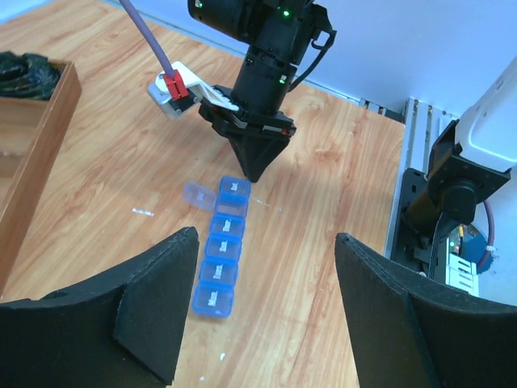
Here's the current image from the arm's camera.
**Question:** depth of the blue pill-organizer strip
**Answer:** 13.6 inches

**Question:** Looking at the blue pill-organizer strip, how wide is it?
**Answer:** 1.5 inches

